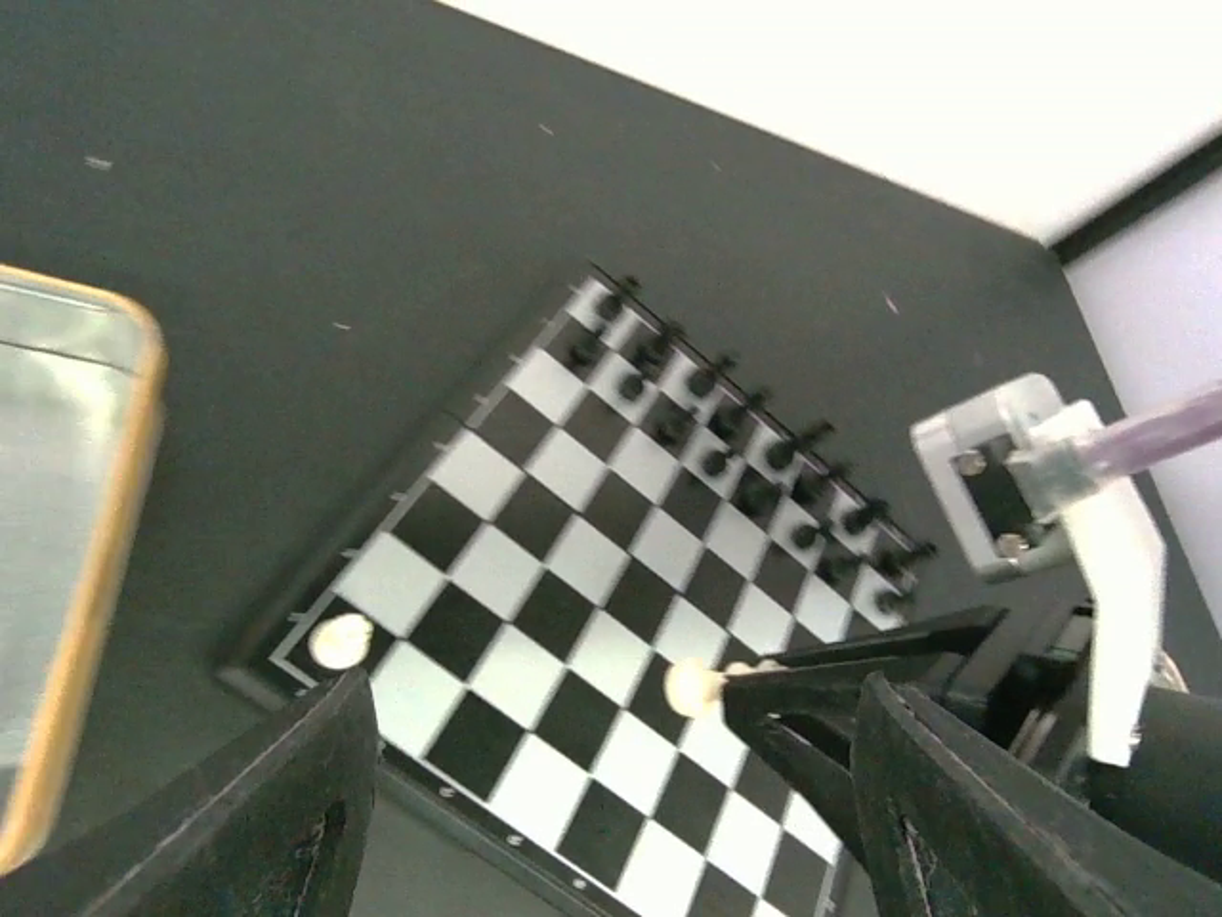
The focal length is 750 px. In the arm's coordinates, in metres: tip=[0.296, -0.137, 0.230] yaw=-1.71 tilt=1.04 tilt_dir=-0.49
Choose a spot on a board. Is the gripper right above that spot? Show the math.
Board: at (562, 553)
Spot straight below the gripper: (313, 813)
Error right in the image: about 0.084 m
Error up in the image: about 0.111 m
Image right, in the arm's axes = (cos(yaw), sin(yaw)) = (cos(-1.71), sin(-1.71)) = (-0.139, -0.990)
Image up, in the arm's axes = (-sin(yaw), cos(yaw)) = (0.990, -0.139)
Move = error right * image right + error up * image up = 0.084 * (-0.139, -0.990) + 0.111 * (0.990, -0.139) = (0.098, -0.099) m
New position = tip + move = (0.296, -0.137) + (0.098, -0.099) = (0.394, -0.236) m
Length of the move = sqrt(0.098^2 + (-0.099)^2) = 0.139 m
Lined up (within 0.02 m)? 0.139 >= 0.02, so no
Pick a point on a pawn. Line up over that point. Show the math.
Pawn: at (871, 511)
Spot straight below the gripper: (313, 813)
Error right in the image: about 0.268 m
Error up in the image: about 0.166 m
Image right, in the arm's axes = (cos(yaw), sin(yaw)) = (cos(-1.71), sin(-1.71)) = (-0.139, -0.990)
Image up, in the arm's axes = (-sin(yaw), cos(yaw)) = (0.990, -0.139)
Move = error right * image right + error up * image up = 0.268 * (-0.139, -0.990) + 0.166 * (0.990, -0.139) = (0.127, -0.288) m
New position = tip + move = (0.296, -0.137) + (0.127, -0.288) = (0.423, -0.425) m
Length of the move = sqrt(0.127^2 + (-0.288)^2) = 0.315 m
Lined up before moving (within 0.02 m)? 0.315 >= 0.02, so no
